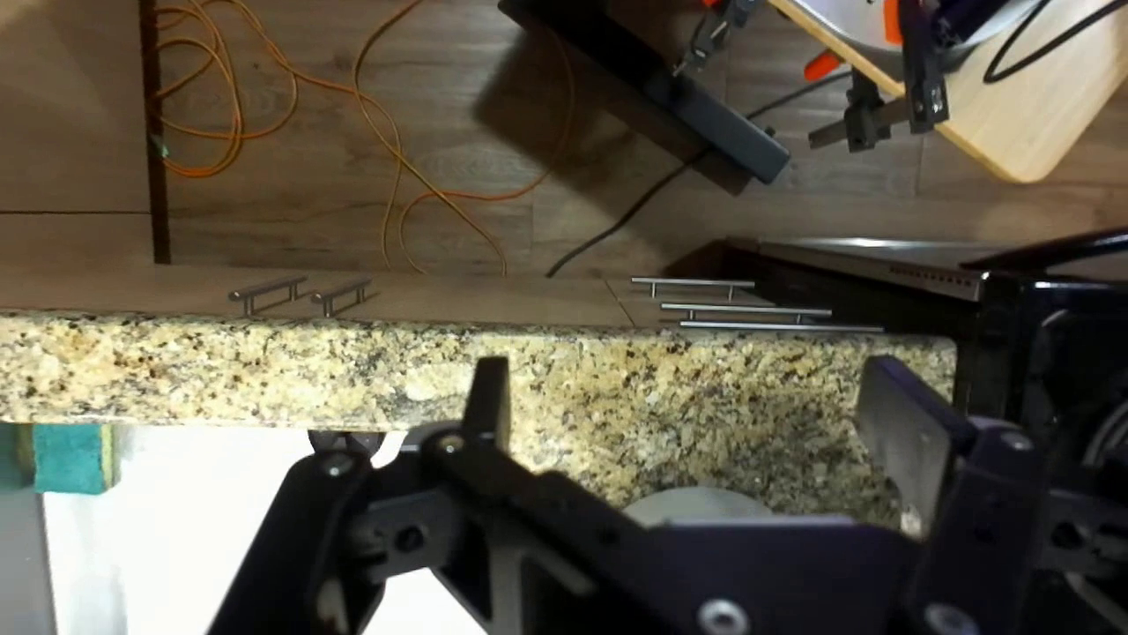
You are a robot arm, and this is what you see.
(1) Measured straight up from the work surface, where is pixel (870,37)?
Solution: Its height is 17 millimetres.
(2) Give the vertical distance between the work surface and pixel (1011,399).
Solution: Its height is 46 millimetres.
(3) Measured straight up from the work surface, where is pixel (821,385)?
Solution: Its height is 0 millimetres.
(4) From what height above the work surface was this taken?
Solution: It's 541 millimetres up.
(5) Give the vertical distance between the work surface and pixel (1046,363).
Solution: Its height is 55 millimetres.
